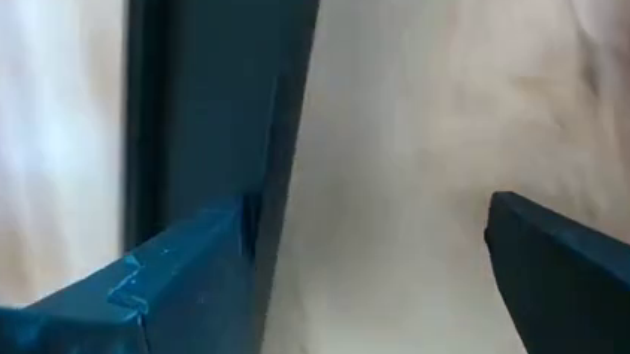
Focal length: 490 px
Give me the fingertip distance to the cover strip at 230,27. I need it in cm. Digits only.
7.2
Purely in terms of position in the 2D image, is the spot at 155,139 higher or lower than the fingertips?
higher
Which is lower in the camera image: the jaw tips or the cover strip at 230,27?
the jaw tips
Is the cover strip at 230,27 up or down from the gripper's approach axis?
up
